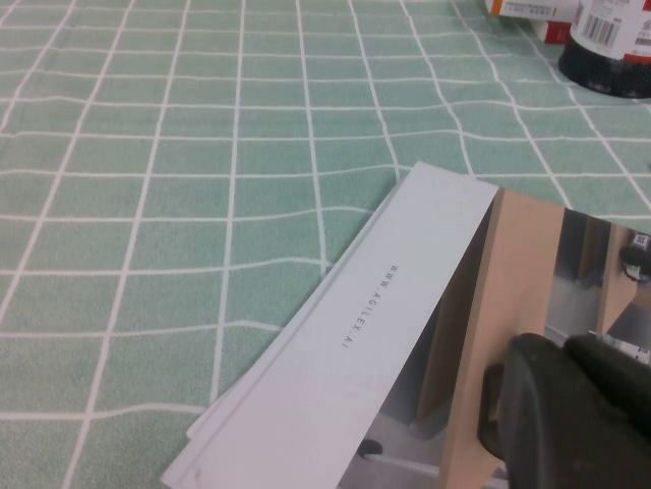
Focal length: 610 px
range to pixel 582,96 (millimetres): 452
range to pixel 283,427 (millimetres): 228
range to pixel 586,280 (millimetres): 291
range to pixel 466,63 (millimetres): 484
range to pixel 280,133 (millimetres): 393
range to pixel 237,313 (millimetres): 274
